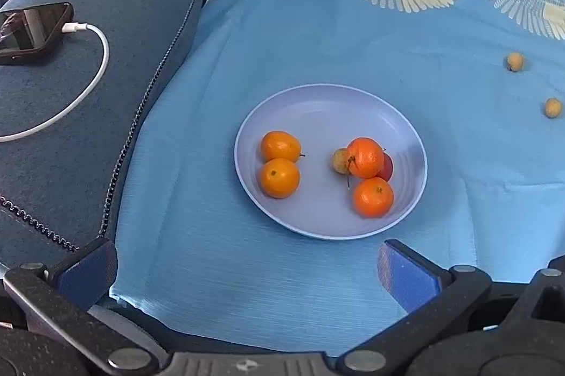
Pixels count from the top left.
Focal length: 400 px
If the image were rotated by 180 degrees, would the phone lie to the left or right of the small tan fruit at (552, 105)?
right
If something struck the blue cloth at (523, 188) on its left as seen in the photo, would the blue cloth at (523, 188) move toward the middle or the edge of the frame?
the edge
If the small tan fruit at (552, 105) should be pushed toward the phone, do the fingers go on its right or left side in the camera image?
right
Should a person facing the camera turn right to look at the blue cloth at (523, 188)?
no
